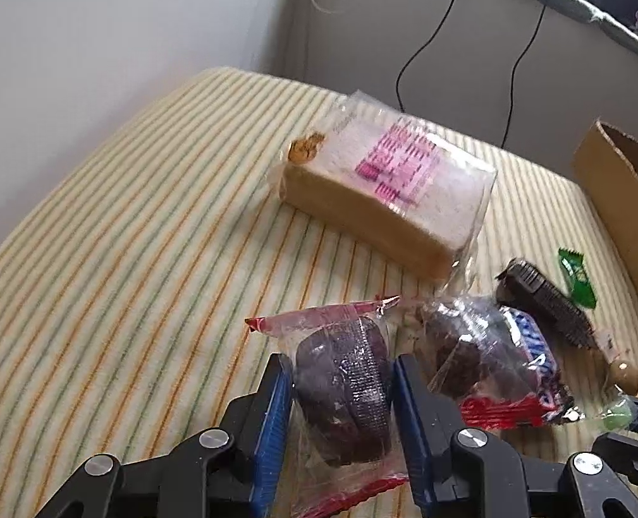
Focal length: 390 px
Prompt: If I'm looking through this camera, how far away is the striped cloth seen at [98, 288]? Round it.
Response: About 0.16 m

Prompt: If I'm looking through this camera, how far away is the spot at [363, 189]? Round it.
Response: About 0.19 m

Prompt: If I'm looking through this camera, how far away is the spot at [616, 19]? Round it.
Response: About 0.84 m

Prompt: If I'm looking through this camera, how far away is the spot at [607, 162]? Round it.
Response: About 0.29 m

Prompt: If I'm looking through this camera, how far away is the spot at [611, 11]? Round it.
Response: About 0.84 m

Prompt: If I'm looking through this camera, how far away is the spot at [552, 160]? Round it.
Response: About 0.61 m

